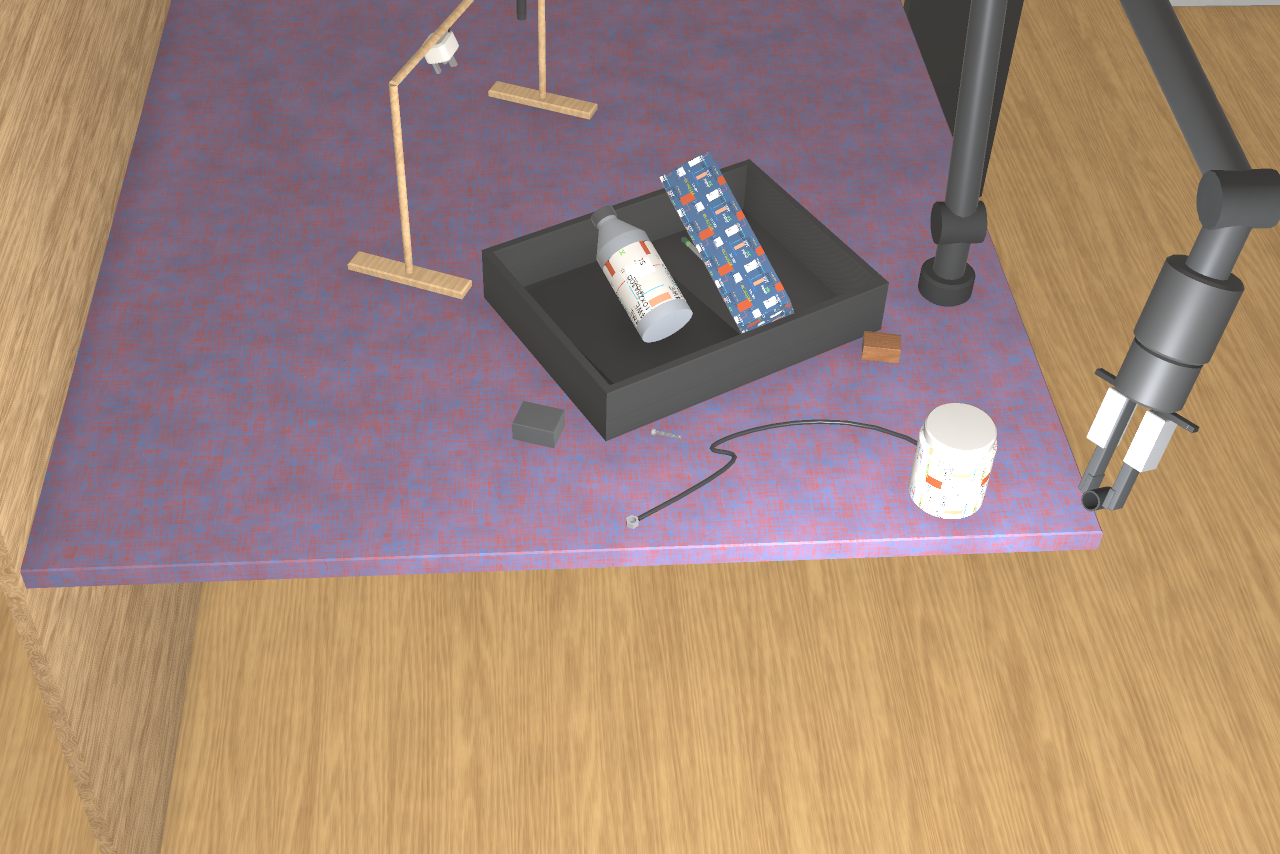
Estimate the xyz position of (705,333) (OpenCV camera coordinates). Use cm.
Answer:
(7.9, -11.3, 195.5)

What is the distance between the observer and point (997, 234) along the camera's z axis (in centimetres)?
340.8

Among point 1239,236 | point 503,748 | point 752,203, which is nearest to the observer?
point 1239,236

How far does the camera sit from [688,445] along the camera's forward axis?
6.089 ft

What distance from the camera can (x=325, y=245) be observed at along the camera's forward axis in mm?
2104

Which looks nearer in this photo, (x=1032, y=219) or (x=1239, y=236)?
(x=1239, y=236)

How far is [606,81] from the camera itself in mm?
2410

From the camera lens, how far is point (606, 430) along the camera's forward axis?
6.053ft

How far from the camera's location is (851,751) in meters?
2.45

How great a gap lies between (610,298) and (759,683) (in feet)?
2.67

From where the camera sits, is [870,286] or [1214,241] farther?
[870,286]

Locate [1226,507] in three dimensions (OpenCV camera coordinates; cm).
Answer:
(103.6, 14.2, 285.0)

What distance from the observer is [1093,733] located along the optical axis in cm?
249.1

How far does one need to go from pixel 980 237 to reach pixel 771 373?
31.2 cm

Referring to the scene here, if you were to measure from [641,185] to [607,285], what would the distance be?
26.2 cm

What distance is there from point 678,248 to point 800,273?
0.537 ft

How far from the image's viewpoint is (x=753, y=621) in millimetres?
2631
